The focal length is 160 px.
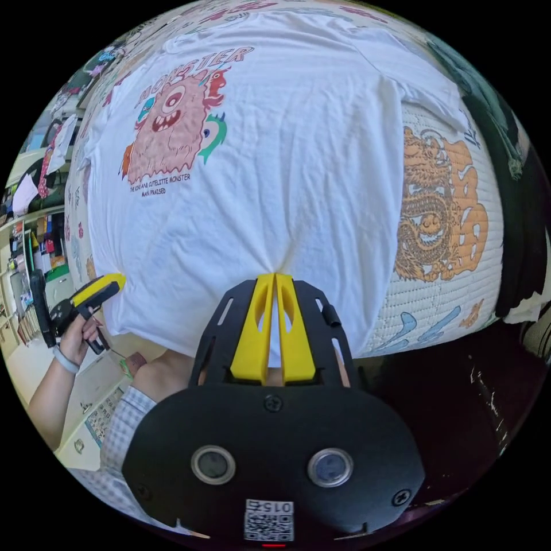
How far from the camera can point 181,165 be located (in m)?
0.135

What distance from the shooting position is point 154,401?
263mm

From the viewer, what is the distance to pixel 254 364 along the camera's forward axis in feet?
0.201

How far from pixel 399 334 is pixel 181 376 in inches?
18.67

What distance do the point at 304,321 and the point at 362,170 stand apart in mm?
137

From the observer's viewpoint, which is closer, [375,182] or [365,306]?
[375,182]

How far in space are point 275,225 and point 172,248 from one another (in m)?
0.128

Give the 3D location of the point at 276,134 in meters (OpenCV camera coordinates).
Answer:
(-0.001, -0.131, 0.113)

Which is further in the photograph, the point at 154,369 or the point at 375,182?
the point at 154,369

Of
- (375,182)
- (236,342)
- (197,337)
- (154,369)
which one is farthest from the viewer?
(154,369)

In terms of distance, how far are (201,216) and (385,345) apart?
26.5cm

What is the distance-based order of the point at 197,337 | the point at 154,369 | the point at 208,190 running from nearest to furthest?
the point at 208,190, the point at 197,337, the point at 154,369

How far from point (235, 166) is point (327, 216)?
98mm

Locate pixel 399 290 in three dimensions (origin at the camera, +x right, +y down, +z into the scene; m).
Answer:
(0.127, 0.012, 0.140)

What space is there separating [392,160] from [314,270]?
13.2cm

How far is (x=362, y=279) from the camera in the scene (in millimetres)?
145

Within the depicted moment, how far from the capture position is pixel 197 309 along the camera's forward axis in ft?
0.624

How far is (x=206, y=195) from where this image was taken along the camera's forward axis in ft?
0.466

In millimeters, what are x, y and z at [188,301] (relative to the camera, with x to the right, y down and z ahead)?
(-115, 29, 189)

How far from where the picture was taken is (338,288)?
153 mm

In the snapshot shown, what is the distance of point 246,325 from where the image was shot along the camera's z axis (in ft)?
0.257

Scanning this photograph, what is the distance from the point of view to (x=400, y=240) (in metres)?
0.125
